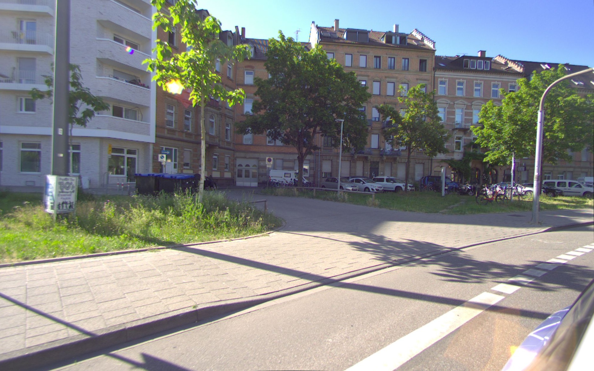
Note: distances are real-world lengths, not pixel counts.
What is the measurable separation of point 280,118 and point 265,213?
10270 millimetres

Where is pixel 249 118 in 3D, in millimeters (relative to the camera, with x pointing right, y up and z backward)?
(-3104, 4337, -21710)

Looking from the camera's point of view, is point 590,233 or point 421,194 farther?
point 421,194

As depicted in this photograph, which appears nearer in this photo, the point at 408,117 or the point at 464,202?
the point at 464,202

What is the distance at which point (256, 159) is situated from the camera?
39.6 m

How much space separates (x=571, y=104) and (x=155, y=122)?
3471cm

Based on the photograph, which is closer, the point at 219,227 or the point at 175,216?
the point at 219,227

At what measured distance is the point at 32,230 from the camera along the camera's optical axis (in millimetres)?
6872

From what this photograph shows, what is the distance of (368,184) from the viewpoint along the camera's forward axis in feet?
90.4

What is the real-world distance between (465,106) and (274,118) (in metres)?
31.6

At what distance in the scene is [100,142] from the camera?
23.8m

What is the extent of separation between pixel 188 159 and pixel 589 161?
54425mm

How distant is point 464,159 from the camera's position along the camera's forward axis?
4159 centimetres

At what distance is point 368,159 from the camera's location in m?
40.6

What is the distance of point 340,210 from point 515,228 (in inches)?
241

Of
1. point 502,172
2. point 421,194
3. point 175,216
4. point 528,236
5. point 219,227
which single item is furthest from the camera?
point 502,172

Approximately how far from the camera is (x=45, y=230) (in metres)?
6.92

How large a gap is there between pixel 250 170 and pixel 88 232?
1290 inches

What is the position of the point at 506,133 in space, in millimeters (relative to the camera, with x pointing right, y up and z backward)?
(12943, 2859, -18649)

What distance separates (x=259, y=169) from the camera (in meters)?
39.4

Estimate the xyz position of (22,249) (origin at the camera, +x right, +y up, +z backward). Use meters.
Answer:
(-4.71, -1.13, -5.34)

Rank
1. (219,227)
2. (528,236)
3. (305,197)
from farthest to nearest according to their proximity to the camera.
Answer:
1. (305,197)
2. (528,236)
3. (219,227)

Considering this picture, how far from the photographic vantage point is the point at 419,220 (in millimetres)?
10711
